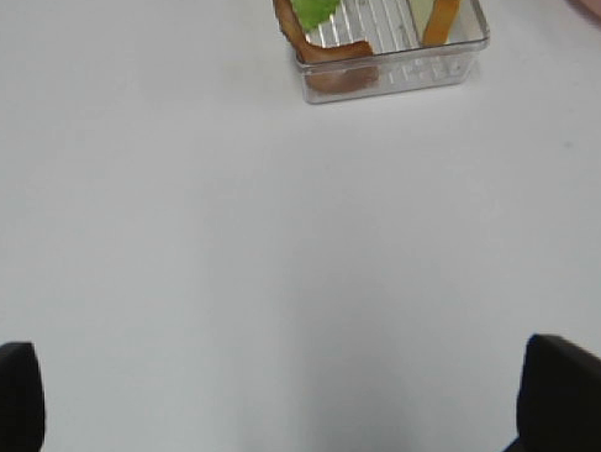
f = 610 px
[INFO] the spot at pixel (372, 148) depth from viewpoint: 17.0 inches
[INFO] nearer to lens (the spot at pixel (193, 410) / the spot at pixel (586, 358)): the spot at pixel (586, 358)
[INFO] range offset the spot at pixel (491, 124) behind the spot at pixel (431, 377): 3.0 inches
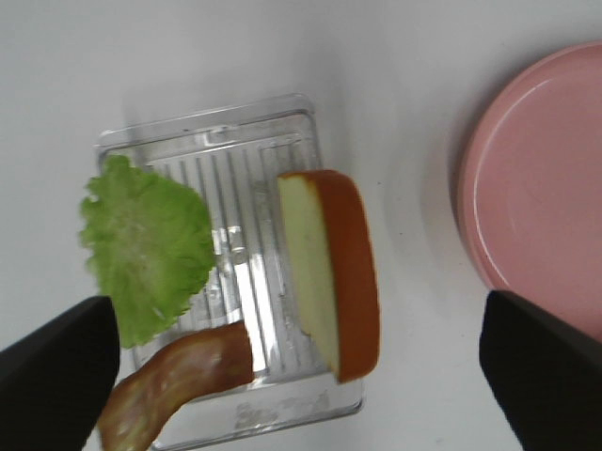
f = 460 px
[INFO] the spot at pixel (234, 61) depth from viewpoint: 12.9 inches
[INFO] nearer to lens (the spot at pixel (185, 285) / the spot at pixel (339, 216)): the spot at pixel (339, 216)
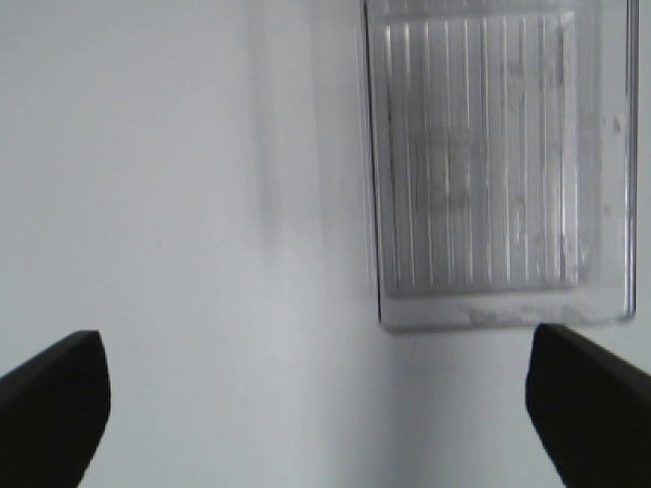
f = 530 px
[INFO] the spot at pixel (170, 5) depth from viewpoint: 12.3 inches
